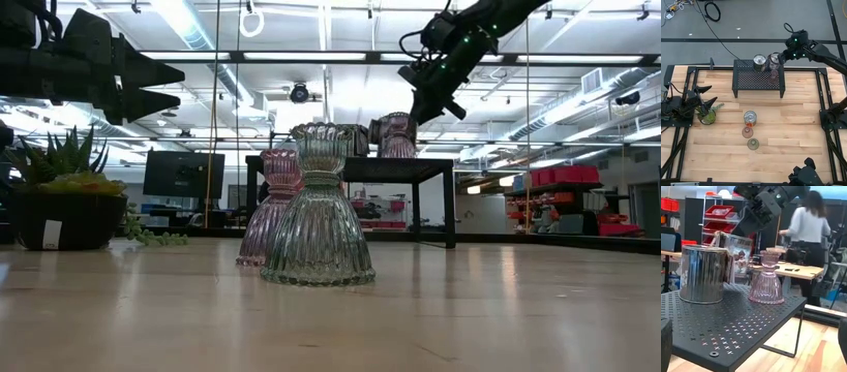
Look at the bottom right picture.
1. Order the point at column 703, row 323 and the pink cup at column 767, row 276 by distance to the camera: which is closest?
the point at column 703, row 323
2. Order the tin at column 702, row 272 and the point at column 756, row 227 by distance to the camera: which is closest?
the tin at column 702, row 272
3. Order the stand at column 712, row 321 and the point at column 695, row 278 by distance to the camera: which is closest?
the stand at column 712, row 321
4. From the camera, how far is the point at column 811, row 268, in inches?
101.5 in
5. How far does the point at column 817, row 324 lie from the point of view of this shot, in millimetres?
749 mm
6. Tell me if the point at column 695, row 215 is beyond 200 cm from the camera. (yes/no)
yes
